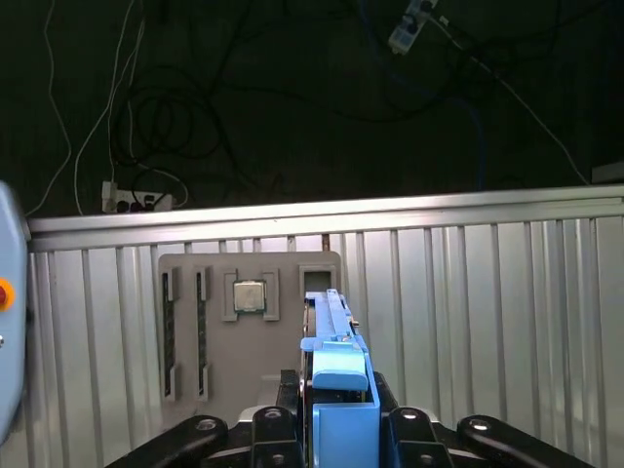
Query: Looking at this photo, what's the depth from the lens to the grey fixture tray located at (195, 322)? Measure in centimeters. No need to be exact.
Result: 42 centimeters
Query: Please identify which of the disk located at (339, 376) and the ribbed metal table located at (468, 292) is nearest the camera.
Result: the disk
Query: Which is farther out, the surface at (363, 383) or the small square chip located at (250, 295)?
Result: the small square chip located at (250, 295)
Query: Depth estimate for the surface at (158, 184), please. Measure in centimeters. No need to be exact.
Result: 127 centimeters
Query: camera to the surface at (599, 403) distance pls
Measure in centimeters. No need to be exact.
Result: 46 centimeters
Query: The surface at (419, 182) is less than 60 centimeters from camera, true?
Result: no
